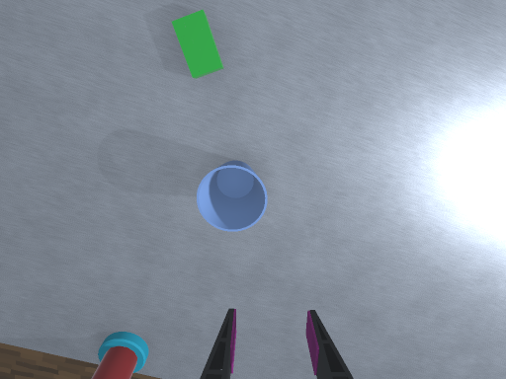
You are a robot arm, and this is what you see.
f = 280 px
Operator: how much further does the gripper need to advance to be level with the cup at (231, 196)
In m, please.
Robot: It's 0.299 meters.
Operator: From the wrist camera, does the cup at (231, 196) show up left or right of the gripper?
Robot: Pretty sure it's left.
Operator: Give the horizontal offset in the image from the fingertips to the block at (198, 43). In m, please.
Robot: Maybe 0.084 meters left.
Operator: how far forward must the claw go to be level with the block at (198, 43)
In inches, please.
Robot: Estimated 10.8 inches.
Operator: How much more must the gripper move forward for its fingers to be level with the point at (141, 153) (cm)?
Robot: That'd be 29.9 centimeters.
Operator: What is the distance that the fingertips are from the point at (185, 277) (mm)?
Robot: About 381 millimeters straight-line.
